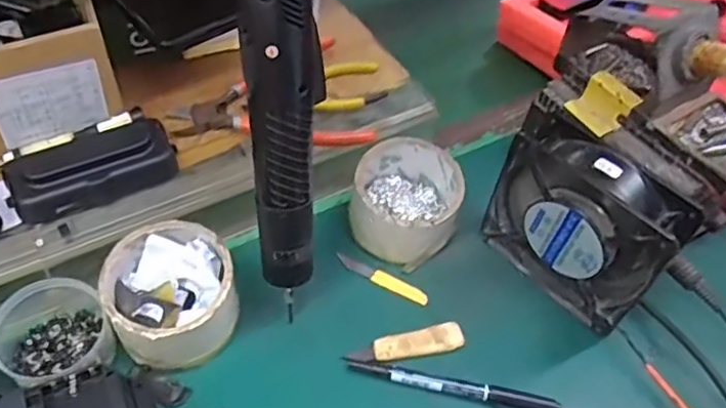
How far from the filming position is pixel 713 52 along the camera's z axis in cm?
41.4

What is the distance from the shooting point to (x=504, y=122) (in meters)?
0.580

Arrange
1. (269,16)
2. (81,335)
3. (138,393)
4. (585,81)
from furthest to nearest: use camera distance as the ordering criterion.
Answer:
(585,81)
(81,335)
(138,393)
(269,16)

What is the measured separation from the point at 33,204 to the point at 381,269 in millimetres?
243

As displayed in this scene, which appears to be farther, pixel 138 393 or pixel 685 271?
pixel 685 271

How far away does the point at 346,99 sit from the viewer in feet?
1.629

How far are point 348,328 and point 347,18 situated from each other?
27.6 cm

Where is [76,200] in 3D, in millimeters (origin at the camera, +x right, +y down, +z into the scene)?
(-189, -2, 415)

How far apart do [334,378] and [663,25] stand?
32.1 cm

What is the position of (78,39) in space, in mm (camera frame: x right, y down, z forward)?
(-186, -108, 411)

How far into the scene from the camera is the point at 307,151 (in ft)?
1.200

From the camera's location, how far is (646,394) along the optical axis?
44.7 cm

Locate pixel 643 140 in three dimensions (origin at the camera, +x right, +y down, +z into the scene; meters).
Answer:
(0.199, -0.045, 0.453)

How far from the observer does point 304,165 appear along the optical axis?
1.217 ft

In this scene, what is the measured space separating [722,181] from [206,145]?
0.353 metres

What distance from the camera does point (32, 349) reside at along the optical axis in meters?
0.407

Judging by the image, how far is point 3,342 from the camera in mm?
409

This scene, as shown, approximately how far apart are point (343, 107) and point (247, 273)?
0.147 meters

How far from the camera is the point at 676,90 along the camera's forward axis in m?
0.438

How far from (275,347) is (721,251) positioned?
0.357 meters

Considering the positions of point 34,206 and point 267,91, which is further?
point 34,206

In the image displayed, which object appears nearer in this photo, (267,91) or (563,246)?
(267,91)

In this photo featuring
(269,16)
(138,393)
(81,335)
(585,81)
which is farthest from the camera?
(585,81)
